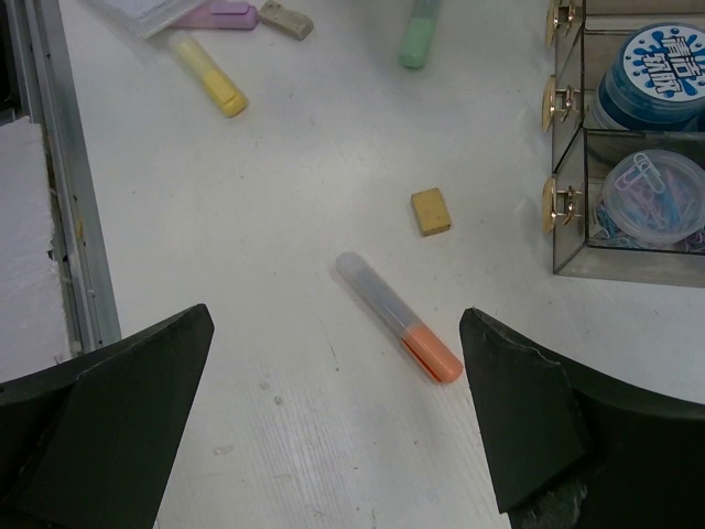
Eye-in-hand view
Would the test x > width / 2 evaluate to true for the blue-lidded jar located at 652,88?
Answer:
yes
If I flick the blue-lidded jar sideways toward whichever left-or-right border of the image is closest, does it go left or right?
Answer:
right
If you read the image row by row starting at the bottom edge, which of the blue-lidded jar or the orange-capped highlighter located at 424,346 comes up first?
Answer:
the orange-capped highlighter
